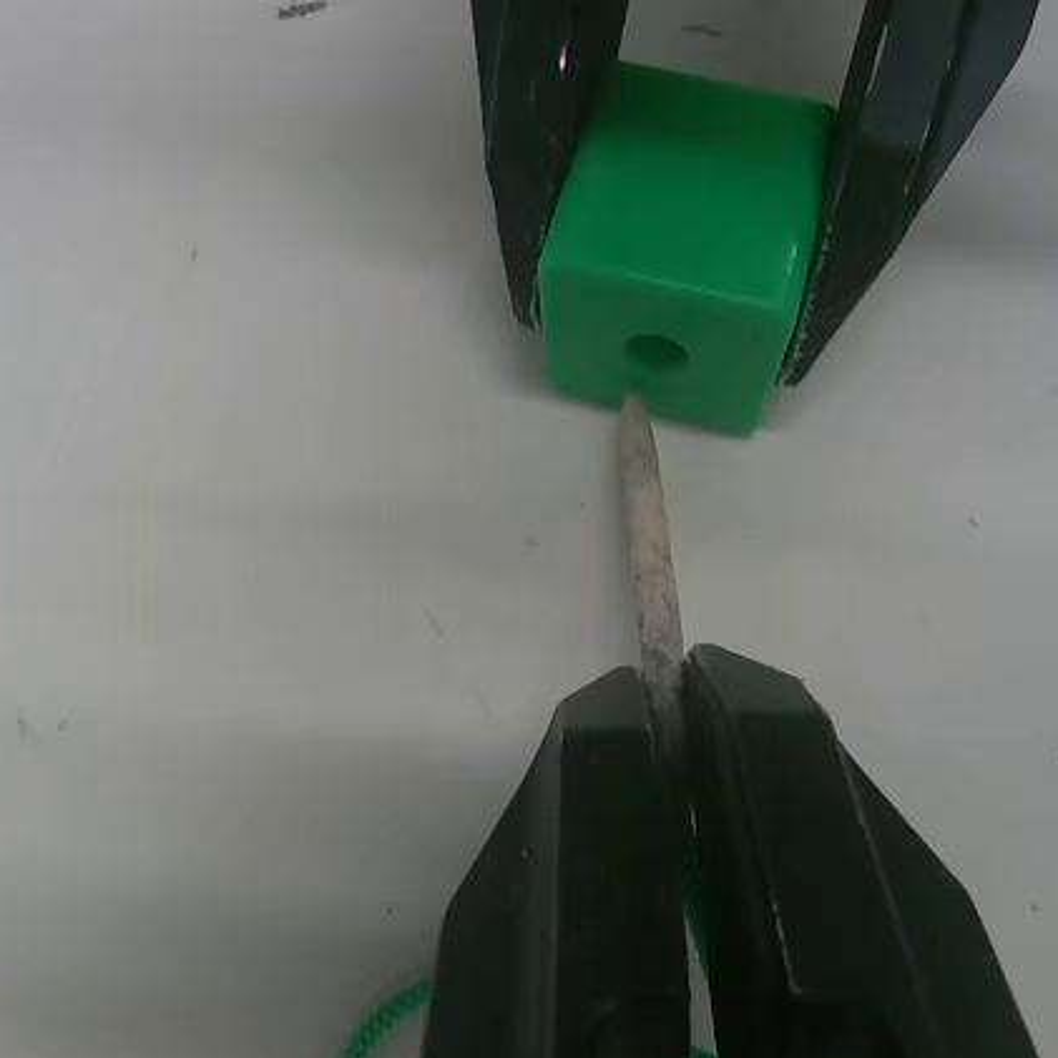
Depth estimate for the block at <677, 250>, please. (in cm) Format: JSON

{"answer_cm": 10.2}

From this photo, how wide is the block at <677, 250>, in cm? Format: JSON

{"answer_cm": 2.6}

